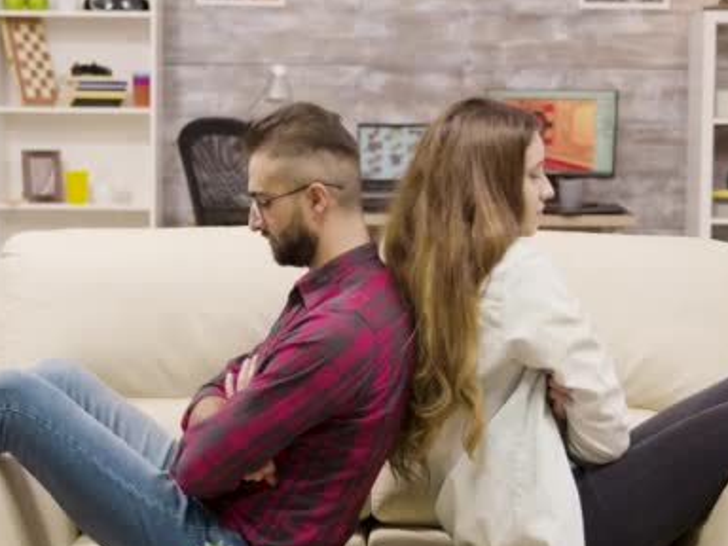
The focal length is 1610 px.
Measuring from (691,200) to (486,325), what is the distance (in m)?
4.30

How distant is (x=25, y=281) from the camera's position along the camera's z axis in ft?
11.4

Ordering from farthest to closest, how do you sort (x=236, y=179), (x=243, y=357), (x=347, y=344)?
1. (x=236, y=179)
2. (x=243, y=357)
3. (x=347, y=344)

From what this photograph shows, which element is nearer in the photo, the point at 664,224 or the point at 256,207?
the point at 256,207

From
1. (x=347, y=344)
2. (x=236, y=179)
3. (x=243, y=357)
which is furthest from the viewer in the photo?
(x=236, y=179)

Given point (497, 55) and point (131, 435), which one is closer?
point (131, 435)

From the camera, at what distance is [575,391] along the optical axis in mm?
2711

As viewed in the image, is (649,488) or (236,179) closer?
(649,488)

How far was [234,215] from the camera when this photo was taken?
257 inches

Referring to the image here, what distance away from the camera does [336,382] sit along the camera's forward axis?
2.64 m

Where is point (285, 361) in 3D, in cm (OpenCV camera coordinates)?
(-13, 14, 263)

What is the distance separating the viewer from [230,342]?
11.4ft

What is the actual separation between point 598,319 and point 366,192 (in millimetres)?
3584

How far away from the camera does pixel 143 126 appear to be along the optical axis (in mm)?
7078

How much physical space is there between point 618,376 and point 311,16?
3.88 metres

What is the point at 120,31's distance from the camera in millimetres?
6997

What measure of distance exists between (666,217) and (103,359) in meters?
4.08

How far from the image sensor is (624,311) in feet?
11.3

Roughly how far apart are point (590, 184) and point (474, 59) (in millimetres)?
745

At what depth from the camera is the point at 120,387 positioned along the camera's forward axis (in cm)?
349

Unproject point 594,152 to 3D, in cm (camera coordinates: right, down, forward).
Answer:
(100, -52, 702)

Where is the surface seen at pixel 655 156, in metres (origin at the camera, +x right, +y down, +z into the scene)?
(1.27, -0.51, 7.04)

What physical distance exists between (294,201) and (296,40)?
14.2 ft
